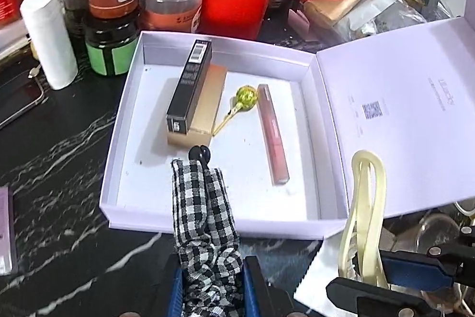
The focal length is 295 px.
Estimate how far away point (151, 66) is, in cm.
35.3
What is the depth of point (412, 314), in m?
0.091
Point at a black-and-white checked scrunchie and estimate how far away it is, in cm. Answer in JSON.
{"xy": [207, 246], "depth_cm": 11.1}
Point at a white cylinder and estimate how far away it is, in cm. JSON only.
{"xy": [49, 45], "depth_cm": 26.6}
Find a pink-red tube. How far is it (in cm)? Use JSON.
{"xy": [272, 133], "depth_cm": 32.0}
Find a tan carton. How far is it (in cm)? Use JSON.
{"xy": [207, 112], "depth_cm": 28.8}
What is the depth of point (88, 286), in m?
0.248
